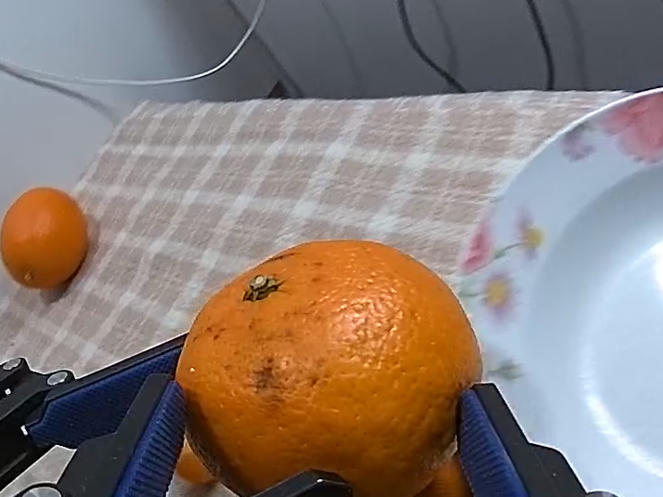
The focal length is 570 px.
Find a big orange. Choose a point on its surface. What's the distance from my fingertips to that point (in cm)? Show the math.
Where the fingertips would meet: at (319, 403), depth ≈ 12.9 cm
Big orange: at (338, 357), depth ≈ 10.7 cm
Ahead = object depth - fingertip depth = 10.7 - 12.9 = -2.2 cm
Right of the fingertips ≈ 0.3 cm
Down from the fingertips ≈ -1.5 cm
Distance = √(ahead² + right² + down²) = √((-2.2)² + 0.3² + (-1.5)²) = 2.7 cm
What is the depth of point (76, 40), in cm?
44.5
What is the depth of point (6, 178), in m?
0.416
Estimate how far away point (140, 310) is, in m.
0.316
